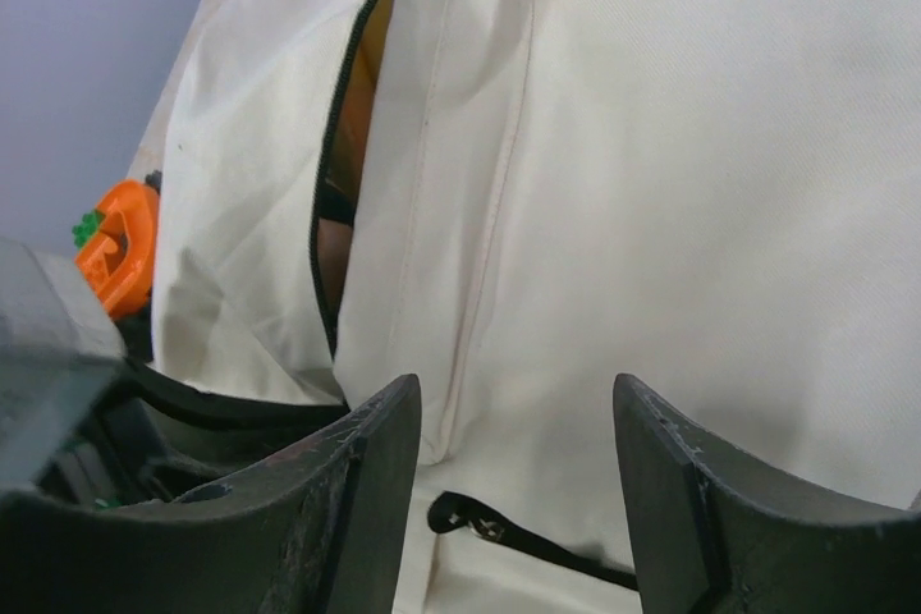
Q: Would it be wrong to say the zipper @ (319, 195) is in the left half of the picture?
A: no
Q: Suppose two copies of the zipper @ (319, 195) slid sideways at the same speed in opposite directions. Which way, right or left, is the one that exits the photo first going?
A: left
